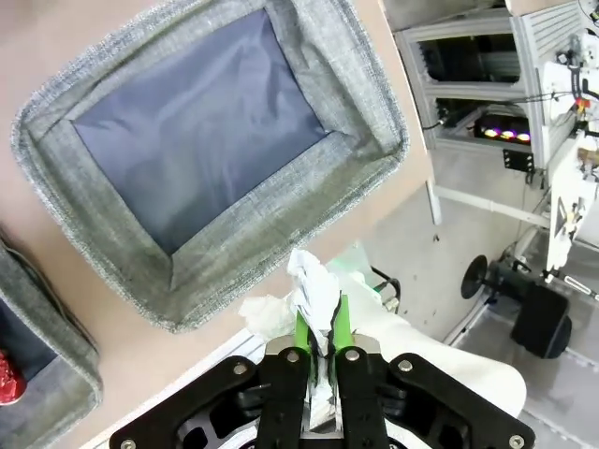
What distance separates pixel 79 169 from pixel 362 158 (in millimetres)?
274

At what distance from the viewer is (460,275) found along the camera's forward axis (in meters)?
2.228

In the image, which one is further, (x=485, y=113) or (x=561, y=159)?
(x=485, y=113)

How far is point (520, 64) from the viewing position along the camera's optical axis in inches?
37.10

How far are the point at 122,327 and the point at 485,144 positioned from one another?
149.0 centimetres

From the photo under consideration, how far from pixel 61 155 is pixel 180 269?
0.155 meters

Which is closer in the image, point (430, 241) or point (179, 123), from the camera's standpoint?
point (179, 123)

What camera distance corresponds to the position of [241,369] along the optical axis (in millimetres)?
101

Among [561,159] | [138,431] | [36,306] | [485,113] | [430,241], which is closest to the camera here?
[138,431]

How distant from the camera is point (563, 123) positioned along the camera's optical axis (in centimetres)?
114.9

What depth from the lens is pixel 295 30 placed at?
28.0 centimetres

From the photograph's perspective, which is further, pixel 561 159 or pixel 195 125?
pixel 561 159

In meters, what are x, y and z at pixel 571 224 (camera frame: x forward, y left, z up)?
(1.289, -1.316, 0.028)

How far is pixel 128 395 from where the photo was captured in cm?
33.2

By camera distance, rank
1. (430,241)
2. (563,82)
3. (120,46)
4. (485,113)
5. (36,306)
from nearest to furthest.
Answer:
(120,46) → (36,306) → (563,82) → (485,113) → (430,241)

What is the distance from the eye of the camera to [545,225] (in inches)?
48.65

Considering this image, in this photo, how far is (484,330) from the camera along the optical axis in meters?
2.473

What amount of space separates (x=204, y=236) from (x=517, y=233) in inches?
120.21

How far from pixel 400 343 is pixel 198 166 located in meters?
0.342

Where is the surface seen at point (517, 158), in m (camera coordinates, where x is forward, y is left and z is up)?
(1.198, -0.895, 0.298)

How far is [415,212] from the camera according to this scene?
1.734 meters

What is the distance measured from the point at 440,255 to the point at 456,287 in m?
0.426

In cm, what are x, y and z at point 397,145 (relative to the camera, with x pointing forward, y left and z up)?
(31.6, -9.3, 8.3)
